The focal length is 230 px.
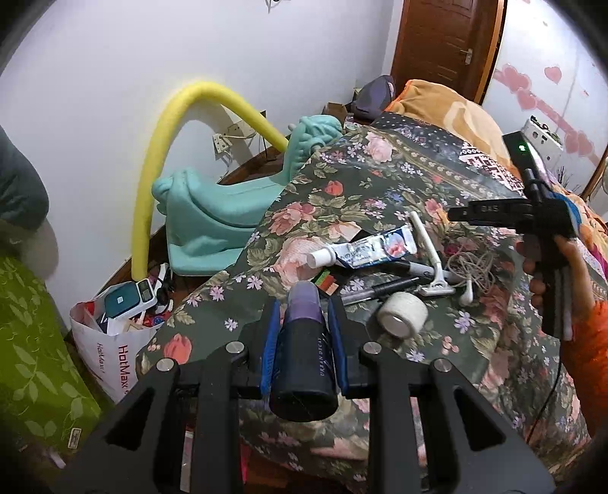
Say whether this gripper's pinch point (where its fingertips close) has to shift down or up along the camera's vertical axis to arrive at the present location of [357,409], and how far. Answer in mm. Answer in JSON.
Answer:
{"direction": "down", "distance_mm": 82}

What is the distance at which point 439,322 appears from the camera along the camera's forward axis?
182mm

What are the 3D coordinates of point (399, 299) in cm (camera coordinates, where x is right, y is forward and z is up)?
(7.5, 17.0, -4.3)

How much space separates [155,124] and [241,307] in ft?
2.180

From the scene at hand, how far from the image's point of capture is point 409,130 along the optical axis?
38.9 centimetres

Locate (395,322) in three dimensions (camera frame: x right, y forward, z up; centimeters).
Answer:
(7.1, 16.6, -6.1)

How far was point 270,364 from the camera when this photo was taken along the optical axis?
81mm

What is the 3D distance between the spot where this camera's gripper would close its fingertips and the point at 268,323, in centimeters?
3.8

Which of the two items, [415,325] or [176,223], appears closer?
[415,325]

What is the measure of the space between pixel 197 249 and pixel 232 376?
632 mm

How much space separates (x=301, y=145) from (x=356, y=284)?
0.503 meters

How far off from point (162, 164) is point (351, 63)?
63.01 inches

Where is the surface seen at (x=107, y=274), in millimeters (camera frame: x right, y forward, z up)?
(-668, 578, -101)

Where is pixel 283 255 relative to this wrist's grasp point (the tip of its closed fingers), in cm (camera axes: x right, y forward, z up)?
(-1.8, 7.4, 2.6)

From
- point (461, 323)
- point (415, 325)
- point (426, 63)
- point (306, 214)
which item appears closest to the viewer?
point (415, 325)

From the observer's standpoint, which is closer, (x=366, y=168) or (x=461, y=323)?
(x=461, y=323)

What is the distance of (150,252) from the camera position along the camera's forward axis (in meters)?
0.704

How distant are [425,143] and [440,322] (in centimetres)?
34.9

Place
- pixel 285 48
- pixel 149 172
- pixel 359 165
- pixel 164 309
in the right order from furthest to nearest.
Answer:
1. pixel 285 48
2. pixel 164 309
3. pixel 149 172
4. pixel 359 165

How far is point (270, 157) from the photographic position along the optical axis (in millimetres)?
1128

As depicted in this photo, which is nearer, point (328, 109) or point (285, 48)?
point (285, 48)

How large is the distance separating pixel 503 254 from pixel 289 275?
0.299 metres

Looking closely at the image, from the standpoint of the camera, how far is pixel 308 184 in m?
0.306

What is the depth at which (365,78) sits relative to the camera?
5.678 feet

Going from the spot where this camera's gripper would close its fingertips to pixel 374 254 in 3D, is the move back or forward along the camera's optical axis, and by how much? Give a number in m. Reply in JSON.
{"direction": "forward", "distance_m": 0.063}

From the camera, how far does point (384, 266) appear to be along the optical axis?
208 mm

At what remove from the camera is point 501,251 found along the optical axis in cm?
24.8
